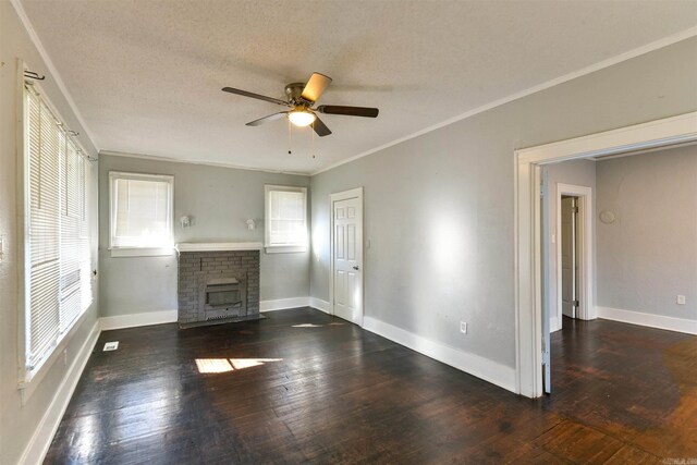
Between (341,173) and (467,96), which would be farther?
(341,173)

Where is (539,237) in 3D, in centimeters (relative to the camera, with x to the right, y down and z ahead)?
(163, 5, 289)

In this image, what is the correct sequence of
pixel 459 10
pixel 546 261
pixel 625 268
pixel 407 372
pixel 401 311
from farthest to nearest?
pixel 625 268 > pixel 401 311 > pixel 407 372 > pixel 546 261 > pixel 459 10

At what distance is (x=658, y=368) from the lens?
3.45 m

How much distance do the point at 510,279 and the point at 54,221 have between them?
368cm

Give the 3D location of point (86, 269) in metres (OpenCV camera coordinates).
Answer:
(-2.90, 0.41, 3.76)

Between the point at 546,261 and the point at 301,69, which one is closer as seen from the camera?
the point at 301,69

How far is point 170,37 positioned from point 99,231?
3902 mm

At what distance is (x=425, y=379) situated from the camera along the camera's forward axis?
10.8 feet

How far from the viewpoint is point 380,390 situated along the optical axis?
10.1ft

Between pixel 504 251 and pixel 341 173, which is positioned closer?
pixel 504 251

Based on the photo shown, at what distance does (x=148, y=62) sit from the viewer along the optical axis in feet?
7.86

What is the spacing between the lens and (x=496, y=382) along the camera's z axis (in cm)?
314

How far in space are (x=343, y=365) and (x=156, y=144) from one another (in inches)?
147

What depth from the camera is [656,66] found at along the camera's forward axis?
2.20 meters

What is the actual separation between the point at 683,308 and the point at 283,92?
5846mm

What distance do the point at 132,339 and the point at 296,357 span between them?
2364mm

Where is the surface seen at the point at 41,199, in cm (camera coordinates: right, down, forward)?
(-198, -21, 219)

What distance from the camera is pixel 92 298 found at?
4113mm

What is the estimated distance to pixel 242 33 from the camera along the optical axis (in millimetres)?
2041

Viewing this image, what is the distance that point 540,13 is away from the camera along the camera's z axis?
73.9 inches

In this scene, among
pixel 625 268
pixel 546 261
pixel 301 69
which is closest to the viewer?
pixel 301 69

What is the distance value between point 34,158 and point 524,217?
3520 mm
